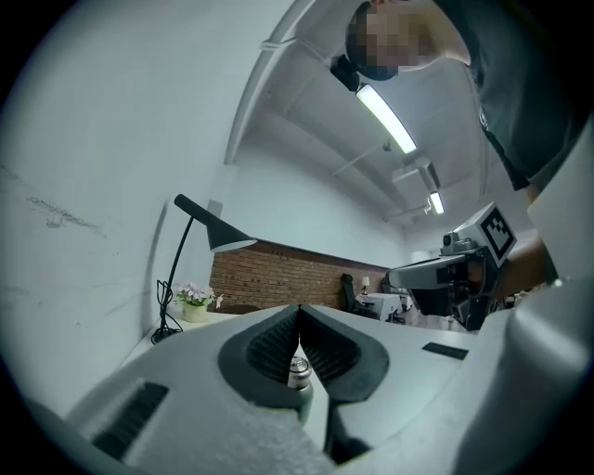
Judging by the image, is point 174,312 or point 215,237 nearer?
point 215,237

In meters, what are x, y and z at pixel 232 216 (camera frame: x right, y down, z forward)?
(-0.783, -0.242, 1.635)

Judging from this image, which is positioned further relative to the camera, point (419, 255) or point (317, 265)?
point (419, 255)

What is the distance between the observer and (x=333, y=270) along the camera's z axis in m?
2.526

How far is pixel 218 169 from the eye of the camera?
127.5cm

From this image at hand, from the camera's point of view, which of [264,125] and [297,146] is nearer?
[264,125]

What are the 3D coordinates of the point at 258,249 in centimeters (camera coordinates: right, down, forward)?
(-51.6, 18.0, 189.1)

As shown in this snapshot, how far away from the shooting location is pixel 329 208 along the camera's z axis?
255.1 cm

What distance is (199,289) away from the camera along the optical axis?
0.539 m

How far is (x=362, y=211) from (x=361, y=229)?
1.645 feet

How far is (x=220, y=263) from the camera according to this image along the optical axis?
63.42 inches

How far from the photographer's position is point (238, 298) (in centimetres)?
164.9

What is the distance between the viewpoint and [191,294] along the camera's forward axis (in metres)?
0.494

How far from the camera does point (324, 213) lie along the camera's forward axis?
8.059 feet

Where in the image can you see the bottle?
(299,374)

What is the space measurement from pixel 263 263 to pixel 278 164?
5.166ft

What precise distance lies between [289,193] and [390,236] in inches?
138.34

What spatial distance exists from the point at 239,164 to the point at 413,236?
5769mm
